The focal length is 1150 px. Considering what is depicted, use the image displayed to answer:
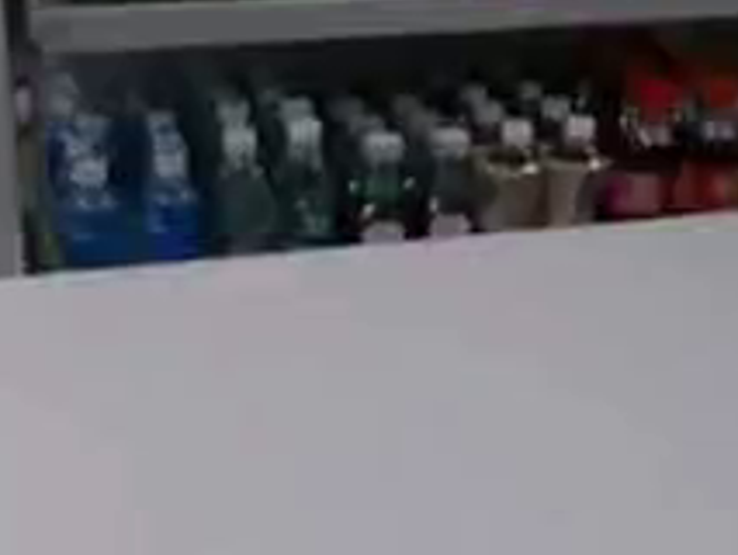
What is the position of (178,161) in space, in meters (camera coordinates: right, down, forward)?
(-0.194, -0.117, 1.156)

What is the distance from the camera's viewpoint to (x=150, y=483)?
27.5cm

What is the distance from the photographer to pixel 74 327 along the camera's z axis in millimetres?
346

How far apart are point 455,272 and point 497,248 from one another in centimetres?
2.6

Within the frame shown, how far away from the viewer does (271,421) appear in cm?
30.6

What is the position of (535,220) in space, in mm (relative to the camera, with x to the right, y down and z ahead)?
(171, -59, 1309)

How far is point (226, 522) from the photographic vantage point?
263 millimetres

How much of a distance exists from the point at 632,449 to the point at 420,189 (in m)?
0.967

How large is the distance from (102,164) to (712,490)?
3.072 feet

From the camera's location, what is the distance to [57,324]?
0.347 m

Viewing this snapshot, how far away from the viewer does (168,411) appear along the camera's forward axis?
1.003 feet

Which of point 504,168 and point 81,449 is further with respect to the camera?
point 504,168

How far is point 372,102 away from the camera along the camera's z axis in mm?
1359

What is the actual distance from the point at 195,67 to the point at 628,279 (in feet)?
3.235

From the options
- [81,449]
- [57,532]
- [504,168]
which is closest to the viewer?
[57,532]

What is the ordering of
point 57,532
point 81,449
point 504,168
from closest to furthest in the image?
point 57,532 → point 81,449 → point 504,168

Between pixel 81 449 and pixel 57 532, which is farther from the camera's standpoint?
pixel 81 449

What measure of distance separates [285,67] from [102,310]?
1030mm

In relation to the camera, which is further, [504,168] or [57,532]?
[504,168]

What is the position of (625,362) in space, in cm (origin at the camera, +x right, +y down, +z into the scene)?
(7.1, 2.5, 34.9)

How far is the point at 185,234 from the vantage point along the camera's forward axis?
1.158m

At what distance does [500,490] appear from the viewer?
0.936 ft

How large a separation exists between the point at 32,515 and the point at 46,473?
0.018 metres
